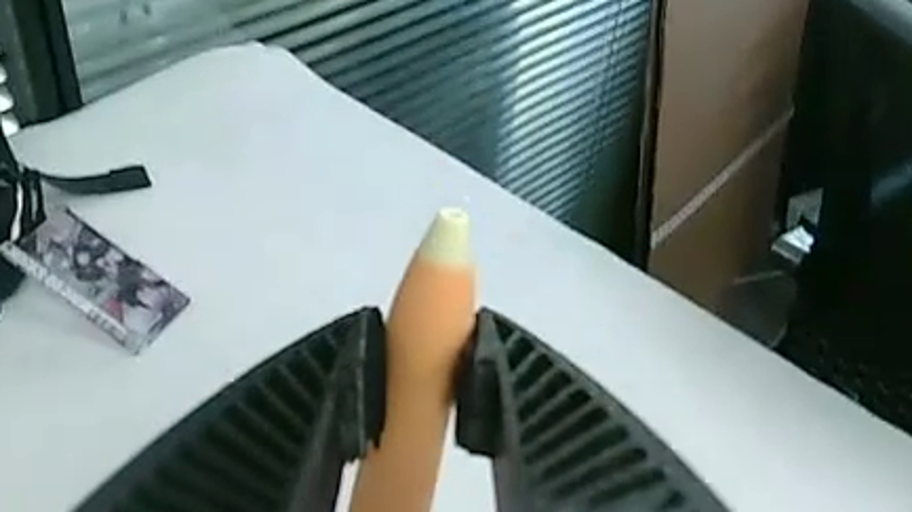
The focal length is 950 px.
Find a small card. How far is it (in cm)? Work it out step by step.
Location: (64, 253)
Endpoints: (33, 231), (164, 327)
Size in the image = √((164 − 33)² + (327 − 231)²) = 162 px
Real size ≈ 9.6 cm
Depth = focal length × real size / size in the image = 950 × 9.6 / 162 = 56.3 cm
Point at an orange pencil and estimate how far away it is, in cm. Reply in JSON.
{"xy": [409, 411], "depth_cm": 13.6}
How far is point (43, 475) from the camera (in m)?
0.47
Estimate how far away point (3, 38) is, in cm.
69.9
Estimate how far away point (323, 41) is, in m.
0.95
